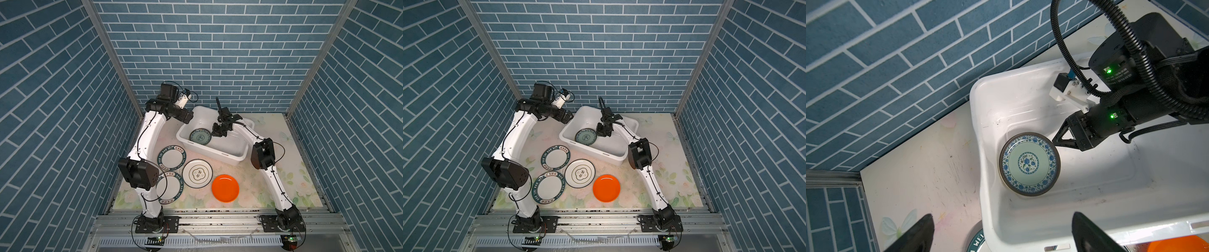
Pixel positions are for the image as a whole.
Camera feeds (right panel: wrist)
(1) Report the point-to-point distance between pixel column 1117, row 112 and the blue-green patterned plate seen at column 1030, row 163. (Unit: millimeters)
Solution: Around 215 mm.
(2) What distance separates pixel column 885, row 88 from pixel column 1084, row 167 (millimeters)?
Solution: Around 507 mm.
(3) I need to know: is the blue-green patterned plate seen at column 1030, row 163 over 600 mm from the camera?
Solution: Nope.
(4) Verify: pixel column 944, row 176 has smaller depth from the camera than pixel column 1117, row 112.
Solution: Nope.
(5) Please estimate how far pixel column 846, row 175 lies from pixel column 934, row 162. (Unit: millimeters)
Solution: Around 274 mm.
